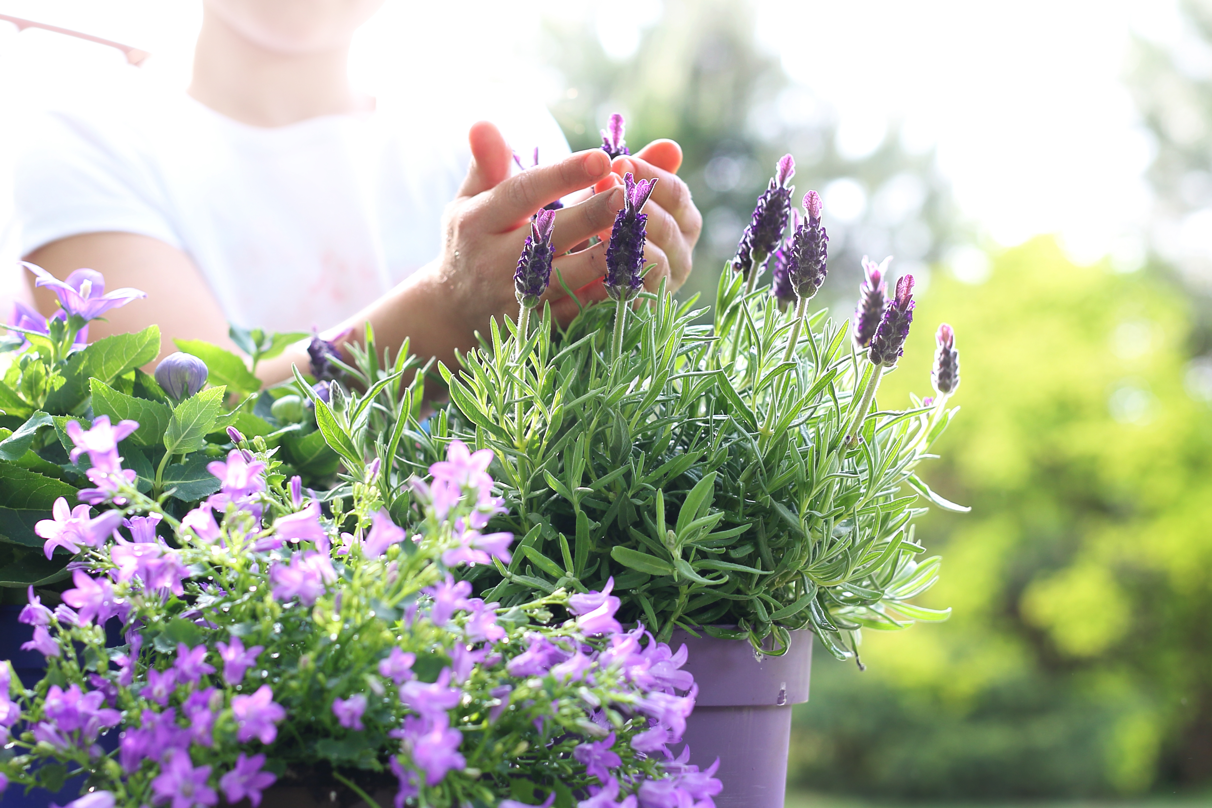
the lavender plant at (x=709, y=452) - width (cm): 27.6
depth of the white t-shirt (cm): 120.2
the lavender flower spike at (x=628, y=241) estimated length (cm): 5.7
